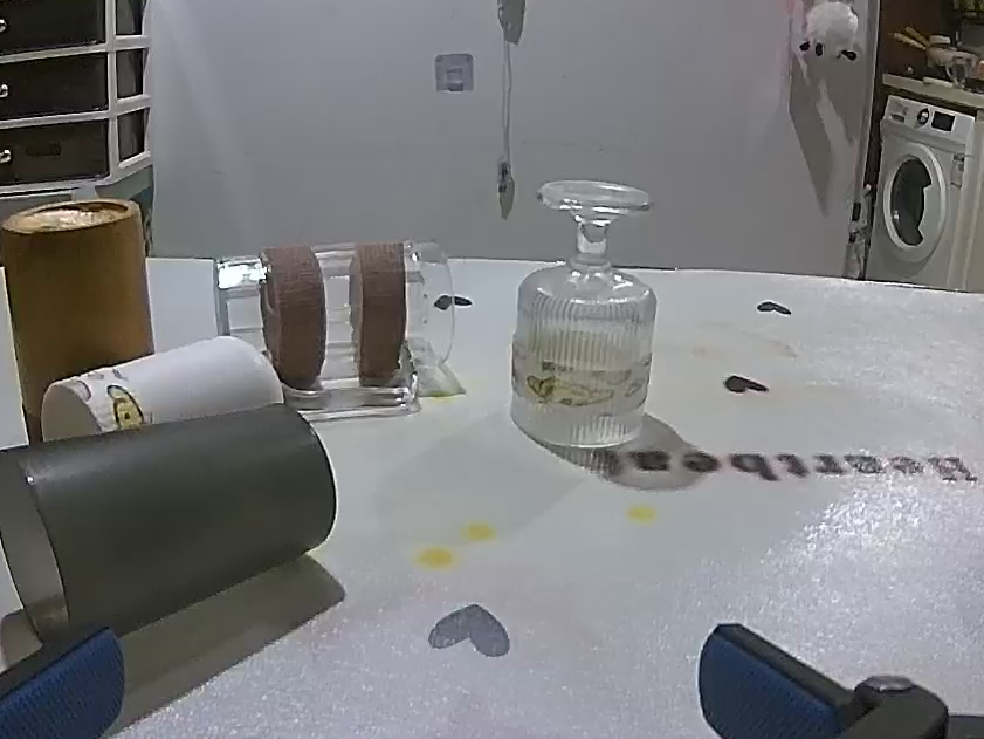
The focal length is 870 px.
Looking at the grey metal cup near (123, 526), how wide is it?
2.6 inches
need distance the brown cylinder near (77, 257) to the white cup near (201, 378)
3.2 inches
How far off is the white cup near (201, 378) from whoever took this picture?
14.7 inches
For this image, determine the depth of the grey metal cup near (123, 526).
10.6 inches
